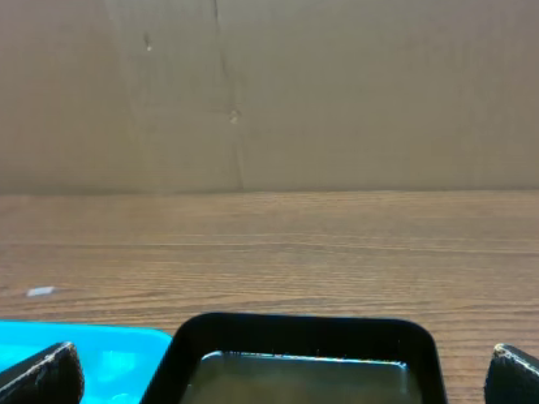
- claw alignment to the shiny brownish liquid: Right: 5 mm; down: 179 mm.
- the shiny brownish liquid forward distance from tips along the gripper's pointing direction: 146 mm.
